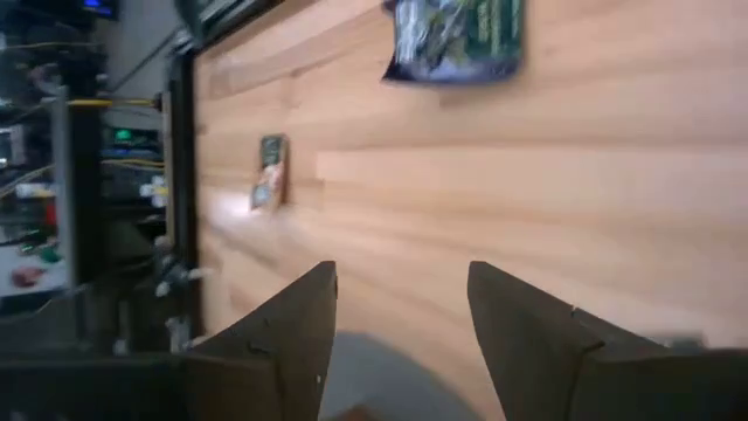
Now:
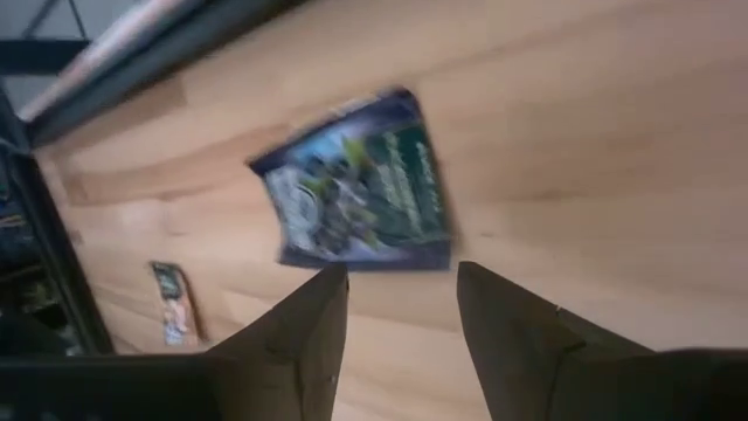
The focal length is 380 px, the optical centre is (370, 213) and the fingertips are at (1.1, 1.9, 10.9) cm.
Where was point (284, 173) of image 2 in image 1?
[409, 2]
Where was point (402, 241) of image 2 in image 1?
[482, 60]
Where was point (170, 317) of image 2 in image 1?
[262, 182]
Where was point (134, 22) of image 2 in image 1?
out of view
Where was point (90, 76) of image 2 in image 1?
out of view
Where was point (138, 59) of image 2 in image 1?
out of view
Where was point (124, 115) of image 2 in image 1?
[286, 7]
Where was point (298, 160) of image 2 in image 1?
out of view
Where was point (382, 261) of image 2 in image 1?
[461, 79]
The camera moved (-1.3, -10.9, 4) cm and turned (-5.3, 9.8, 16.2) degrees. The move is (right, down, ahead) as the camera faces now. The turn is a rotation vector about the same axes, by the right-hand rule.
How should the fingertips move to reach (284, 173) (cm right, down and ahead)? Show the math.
In image 1: (409, 2)
Lens distortion: small
With the camera's turn undone = (409, 2) rotated by (5.3, -9.8, -16.2) degrees = (275, -42)
Shift in y = -42 - 173 = -215 px
Pixels from centre = -42 - 213 = -255 px
Depth = (focal length * move down - pixels from centre * move ahead) / shift = (380 * (-10.9) - (-255) * 4) / (-215) = (-4142 - (-1020)) / (-215) = -3122 / (-215) = 14.5 cm
Right of the camera = (x - centre x) * depth / focal length = (284 - 370) * 14.5 / 380 = -3.3 cm
Down from the camera = (y - centre y) * depth / focal length = (173 - 213) * 14.5 / 380 = -1.5 cm
Offset = (right, down, depth) - fingertips = (-3.3, -1.5, 14.5) - (1.1, 1.9, 10.9) = (-4.4, -3.4, 3.6) cm
Would the fingertips close on that exact spot? no
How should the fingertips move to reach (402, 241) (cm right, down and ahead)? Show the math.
In image 1: (482, 60)
Lens distortion: small
With the camera's turn undone = (482, 60) rotated by (5.3, -9.8, -16.2) degrees = (366, 5)
Shift in y = 5 - 241 = -236 px
Pixels from centre = 5 - 213 = -208 px
Depth = (focal length * move down - pixels from centre * move ahead) / shift = (380 * (-10.9) - (-208) * 4) / (-236) = (-4142 - (-832)) / (-236) = -3310 / (-236) = 14.0 cm
Right of the camera = (x - centre x) * depth / focal length = (402 - 370) * 14.0 / 380 = 1.2 cm
Down from the camera = (y - centre y) * depth / focal length = (241 - 213) * 14.0 / 380 = 1.0 cm
Offset = (right, down, depth) - fingertips = (1.2, 1.0, 14.0) - (1.1, 1.9, 10.9) = (0.1, -0.9, 3.1) cm
Would the fingertips close on that exact spot? no
